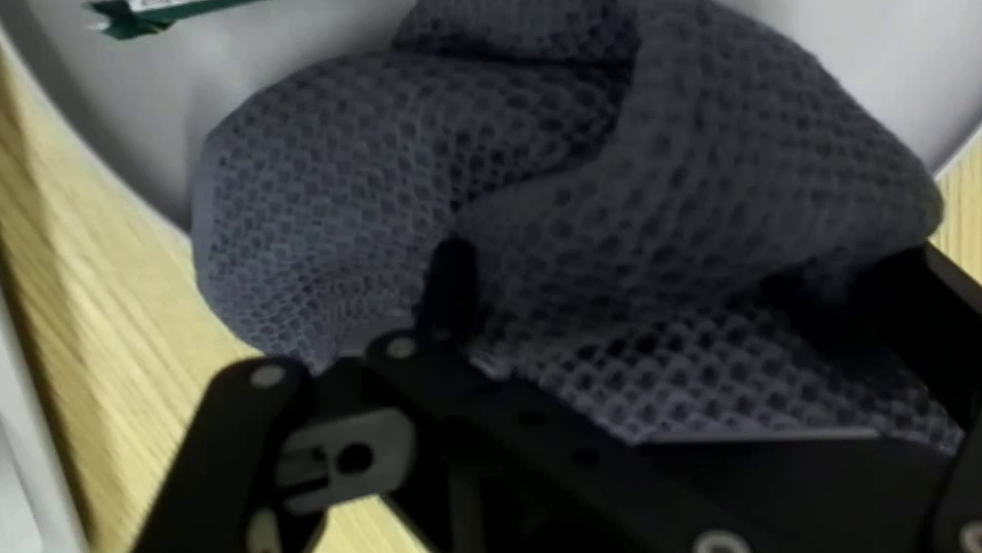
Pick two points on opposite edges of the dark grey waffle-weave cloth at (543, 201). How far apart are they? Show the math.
True size ≈ 16.1 cm
Edge pixels: (194, 196), (941, 208)
Apparent size = √((941 - 194)² + (208 - 196)²) = 747 px
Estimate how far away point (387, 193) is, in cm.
15.2
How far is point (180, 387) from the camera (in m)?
0.246
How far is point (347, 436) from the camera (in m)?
0.102
